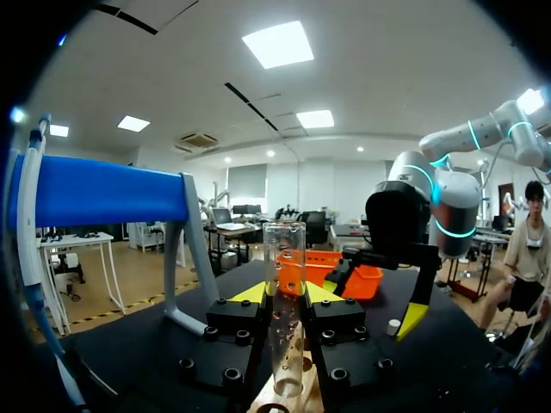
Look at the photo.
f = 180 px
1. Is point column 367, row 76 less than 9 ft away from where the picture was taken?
yes
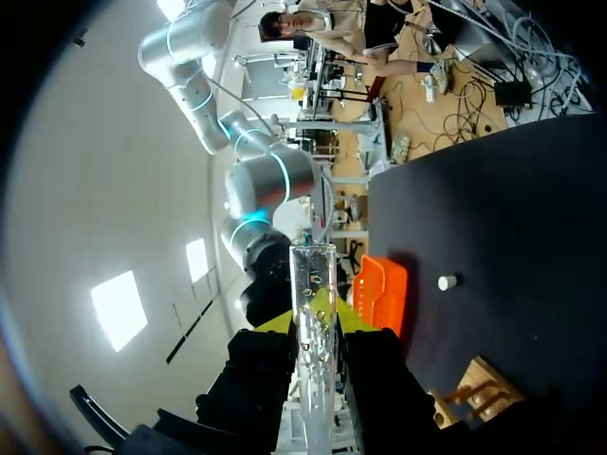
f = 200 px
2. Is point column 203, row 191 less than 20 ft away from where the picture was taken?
yes
